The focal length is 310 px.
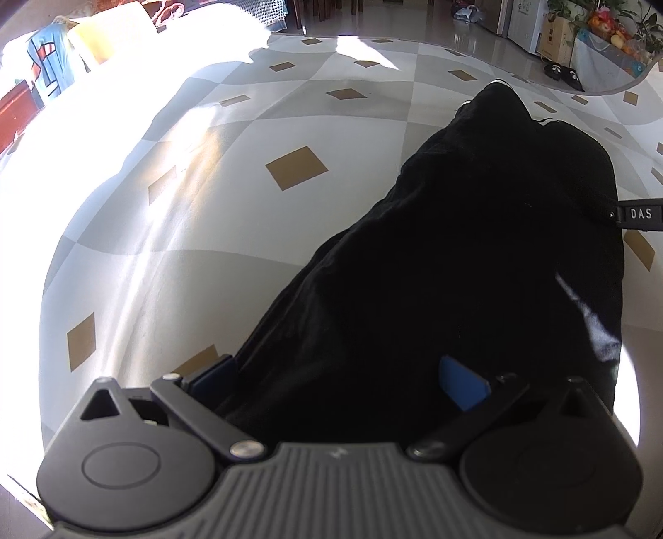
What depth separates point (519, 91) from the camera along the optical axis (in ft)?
1.445

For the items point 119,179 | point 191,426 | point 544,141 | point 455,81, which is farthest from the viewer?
point 455,81

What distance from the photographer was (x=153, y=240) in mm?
237

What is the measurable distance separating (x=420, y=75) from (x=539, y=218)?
378 millimetres

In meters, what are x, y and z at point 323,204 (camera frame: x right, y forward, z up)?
(-0.011, 0.218, 0.059)

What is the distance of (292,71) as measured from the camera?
18.23 inches

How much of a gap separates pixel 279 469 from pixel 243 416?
0.261ft

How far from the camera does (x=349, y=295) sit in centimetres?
16.1

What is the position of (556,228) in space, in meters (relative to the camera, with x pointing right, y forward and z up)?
(0.151, 0.173, 0.040)

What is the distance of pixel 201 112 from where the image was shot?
14.73 inches

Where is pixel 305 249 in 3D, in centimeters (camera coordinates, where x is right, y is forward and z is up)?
(-2.2, 19.7, 2.3)

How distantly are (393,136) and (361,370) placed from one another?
0.221m

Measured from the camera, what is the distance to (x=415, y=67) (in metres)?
0.431

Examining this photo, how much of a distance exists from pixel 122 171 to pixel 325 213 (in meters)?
0.316

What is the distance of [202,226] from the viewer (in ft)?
0.724

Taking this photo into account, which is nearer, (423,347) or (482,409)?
(482,409)

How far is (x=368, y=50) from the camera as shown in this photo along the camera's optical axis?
1.620 feet

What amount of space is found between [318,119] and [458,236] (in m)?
0.206

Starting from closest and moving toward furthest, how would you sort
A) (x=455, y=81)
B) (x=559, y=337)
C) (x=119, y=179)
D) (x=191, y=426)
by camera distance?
1. (x=191, y=426)
2. (x=559, y=337)
3. (x=119, y=179)
4. (x=455, y=81)

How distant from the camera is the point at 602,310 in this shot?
14.6cm

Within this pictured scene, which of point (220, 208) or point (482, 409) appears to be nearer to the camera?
point (482, 409)

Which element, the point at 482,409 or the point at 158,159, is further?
the point at 158,159

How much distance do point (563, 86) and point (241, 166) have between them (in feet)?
6.493
